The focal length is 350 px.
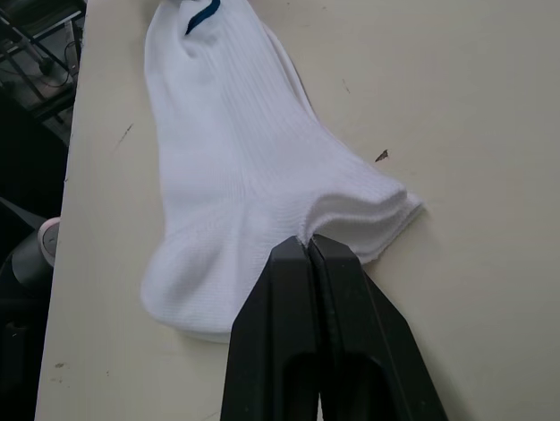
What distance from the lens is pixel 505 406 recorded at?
91mm

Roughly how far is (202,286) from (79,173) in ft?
0.428

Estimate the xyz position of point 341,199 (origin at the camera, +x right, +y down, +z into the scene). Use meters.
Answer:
(0.019, -0.003, 0.108)

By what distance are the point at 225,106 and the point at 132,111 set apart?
7.8 cm

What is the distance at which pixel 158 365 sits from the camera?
0.413 ft

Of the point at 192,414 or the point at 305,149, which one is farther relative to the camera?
the point at 305,149

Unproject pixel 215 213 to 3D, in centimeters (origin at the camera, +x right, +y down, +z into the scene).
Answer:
(-2.5, 0.1, 13.7)

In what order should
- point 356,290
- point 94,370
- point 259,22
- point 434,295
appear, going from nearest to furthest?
point 356,290
point 434,295
point 94,370
point 259,22

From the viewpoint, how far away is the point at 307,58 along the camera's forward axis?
187 mm

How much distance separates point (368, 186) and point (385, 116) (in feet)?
0.170

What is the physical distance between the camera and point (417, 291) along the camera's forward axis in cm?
11.0

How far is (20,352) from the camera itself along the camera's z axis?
23.7 cm

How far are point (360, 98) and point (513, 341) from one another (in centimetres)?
11.3

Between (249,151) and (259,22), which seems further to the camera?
(259,22)

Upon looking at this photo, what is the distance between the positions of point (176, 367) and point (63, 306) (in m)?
0.070

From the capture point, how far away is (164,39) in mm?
230

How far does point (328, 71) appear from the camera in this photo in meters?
0.176

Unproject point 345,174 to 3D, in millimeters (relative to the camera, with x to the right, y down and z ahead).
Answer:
(23, -13, 122)

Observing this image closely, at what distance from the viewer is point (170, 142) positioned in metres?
0.181

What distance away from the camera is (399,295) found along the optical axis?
11.1cm

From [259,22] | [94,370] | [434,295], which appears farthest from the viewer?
[259,22]

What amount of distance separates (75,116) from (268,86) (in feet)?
0.489
